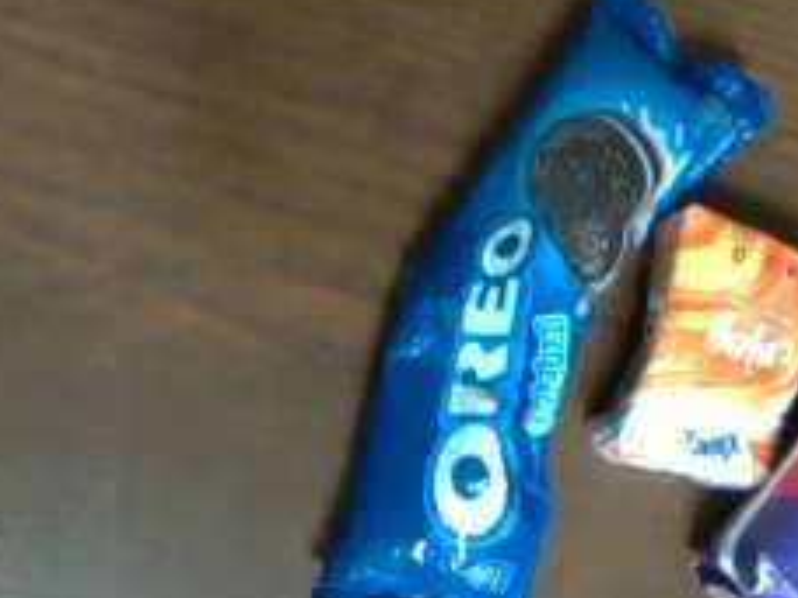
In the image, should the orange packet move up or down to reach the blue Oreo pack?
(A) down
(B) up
B
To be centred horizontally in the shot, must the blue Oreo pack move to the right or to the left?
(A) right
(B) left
B
